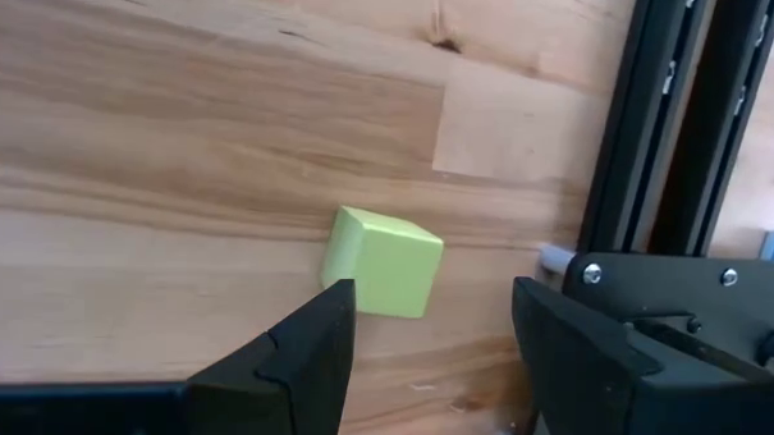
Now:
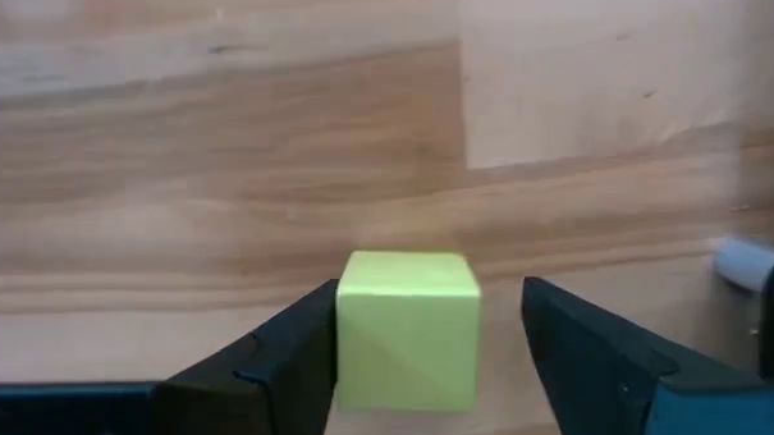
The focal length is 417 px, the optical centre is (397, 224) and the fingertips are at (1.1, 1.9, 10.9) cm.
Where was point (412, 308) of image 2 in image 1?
[403, 244]
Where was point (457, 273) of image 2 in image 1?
[422, 231]
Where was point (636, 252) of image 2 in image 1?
[503, 243]
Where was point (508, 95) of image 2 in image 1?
[464, 130]
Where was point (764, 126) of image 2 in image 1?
[576, 184]
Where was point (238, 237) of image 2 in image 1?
[258, 180]
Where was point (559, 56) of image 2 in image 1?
[495, 115]
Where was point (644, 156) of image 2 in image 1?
[521, 186]
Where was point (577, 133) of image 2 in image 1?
[493, 164]
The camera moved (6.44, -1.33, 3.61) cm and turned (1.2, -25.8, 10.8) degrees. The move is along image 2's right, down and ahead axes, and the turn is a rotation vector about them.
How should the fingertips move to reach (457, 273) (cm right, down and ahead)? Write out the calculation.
Same point in image 1: (422, 231)
Lens distortion: small
With the camera's turn undone = (422, 231) rotated by (-1.2, 25.8, -10.8) degrees = (631, 216)
Shift in x = 631 - 457 = 174 px
Pixels from centre = 631 - 397 = 234 px
Depth = (focal length · move right - pixels from centre · move ahead) / shift = (417 · 6.44 - 234 · 3.61) / 174 = (2685.48 - 844.74) / 174 = 1840.74 / 174 = 10.6 cm
Right of the camera = (x - centre x) · depth / focal length = (457 - 397) · 10.6 / 417 = 1.5 cm
Down from the camera = (y - centre y) · depth / focal length = (273 - 224) · 10.6 / 417 = 1.2 cm
From the fingertips = (right, down, depth) - fingertips = (1.5, 1.2, 10.6) - (1.1, 1.9, 10.9) = (0.4, -0.7, -0.3) cm
Between the fingers? yes
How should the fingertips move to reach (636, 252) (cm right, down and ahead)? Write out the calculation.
Same point in image 1: (503, 243)
Lens distortion: small
With the camera's turn undone = (503, 243) rotated by (-1.2, 25.8, -10.8) degrees = (750, 211)
Shift in x = 750 - 636 = 114 px
Pixels from centre = 750 - 397 = 353 px
Depth = (focal length · move right - pixels from centre · move ahead) / shift = (417 · 6.44 - 353 · 3.61) / 114 = (2685.48 - 1274.33) / 114 = 1411.15 / 114 = 12.4 cm
Right of the camera = (x - centre x) · depth / focal length = (636 - 397) · 12.4 / 417 = 7.1 cm
Down from the camera = (y - centre y) · depth / focal length = (252 - 224) · 12.4 / 417 = 0.8 cm
From the fingertips = (right, down, depth) - fingertips = (7.1, 0.8, 12.4) - (1.1, 1.9, 10.9) = (6.0, -1.1, 1.5) cm
Between the fingers? no
